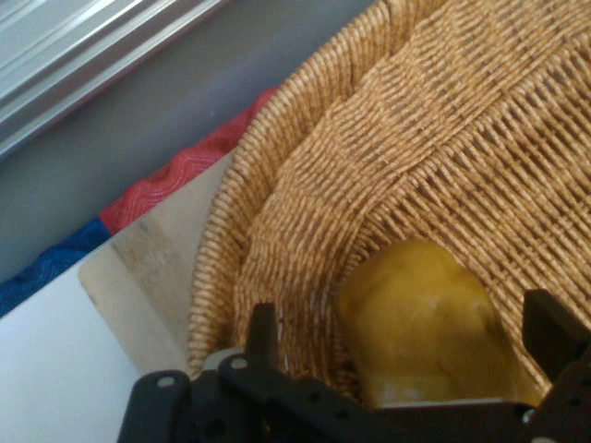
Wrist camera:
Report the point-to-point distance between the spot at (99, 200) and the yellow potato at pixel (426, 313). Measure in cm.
43.3
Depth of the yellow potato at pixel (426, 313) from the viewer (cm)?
18.8
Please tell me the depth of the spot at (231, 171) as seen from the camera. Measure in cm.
19.0
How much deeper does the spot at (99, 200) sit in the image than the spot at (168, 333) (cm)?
30.0
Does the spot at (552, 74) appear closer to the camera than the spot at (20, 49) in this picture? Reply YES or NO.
YES
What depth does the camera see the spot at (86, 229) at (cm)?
55.1
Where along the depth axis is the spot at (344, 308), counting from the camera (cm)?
20.4
